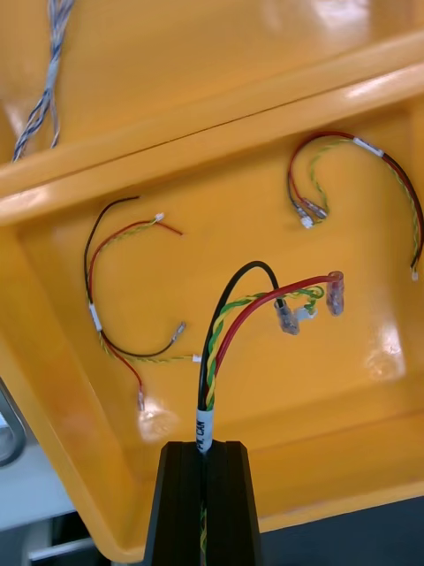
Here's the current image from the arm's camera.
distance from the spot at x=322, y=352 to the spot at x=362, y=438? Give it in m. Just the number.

0.095

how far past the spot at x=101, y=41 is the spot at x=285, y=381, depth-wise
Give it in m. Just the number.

0.087

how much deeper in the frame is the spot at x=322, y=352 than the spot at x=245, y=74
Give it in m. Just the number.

0.070

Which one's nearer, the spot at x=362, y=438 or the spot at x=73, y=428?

spot at x=73, y=428

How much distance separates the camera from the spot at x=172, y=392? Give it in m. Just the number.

0.314

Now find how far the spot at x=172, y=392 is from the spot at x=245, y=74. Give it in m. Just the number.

0.258

